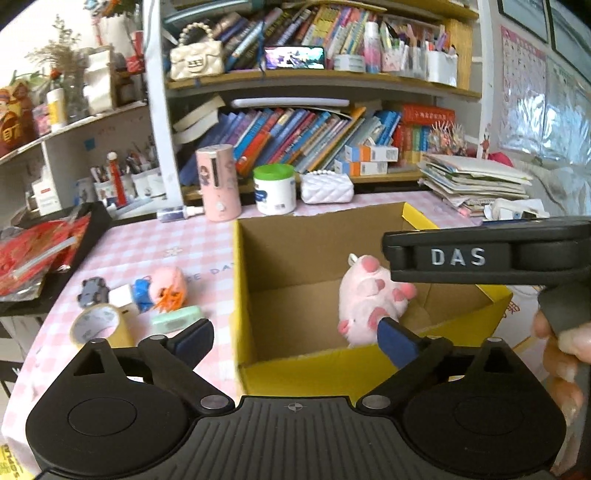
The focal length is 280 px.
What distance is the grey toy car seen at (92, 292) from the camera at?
34.3 cm
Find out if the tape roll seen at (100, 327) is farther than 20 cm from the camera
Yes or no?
yes
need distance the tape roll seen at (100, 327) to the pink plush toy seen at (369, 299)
38.0 cm
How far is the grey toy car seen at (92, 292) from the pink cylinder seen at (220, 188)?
34.4 cm
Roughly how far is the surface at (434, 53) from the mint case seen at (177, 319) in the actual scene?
86.6 cm
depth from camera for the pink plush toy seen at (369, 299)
28.6 cm
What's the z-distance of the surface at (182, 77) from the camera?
50.5 cm
